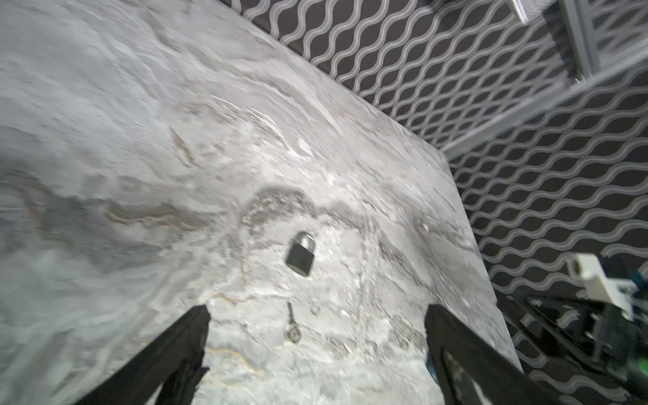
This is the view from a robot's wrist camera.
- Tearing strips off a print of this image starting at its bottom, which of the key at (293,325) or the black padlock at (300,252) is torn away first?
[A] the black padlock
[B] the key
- [B] the key
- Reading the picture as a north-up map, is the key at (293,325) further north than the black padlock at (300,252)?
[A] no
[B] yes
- [A] no
